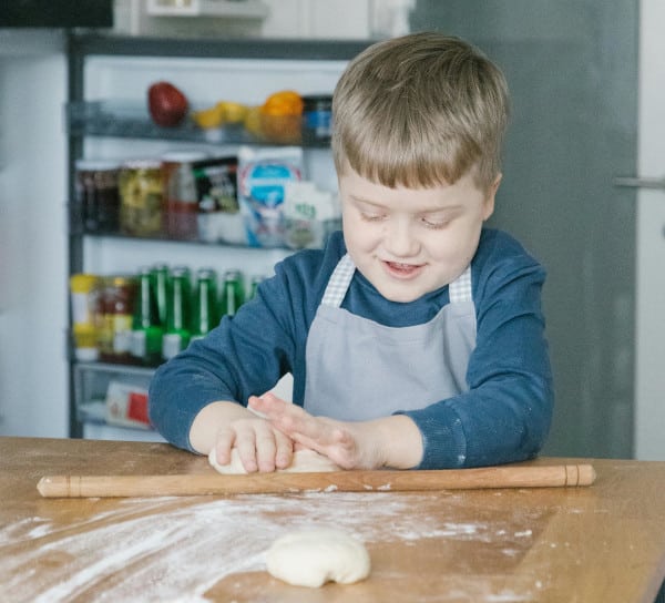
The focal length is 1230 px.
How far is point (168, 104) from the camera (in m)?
3.164
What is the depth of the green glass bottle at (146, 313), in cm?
330.1
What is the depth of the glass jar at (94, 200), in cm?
330.3
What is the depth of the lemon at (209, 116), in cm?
314.1
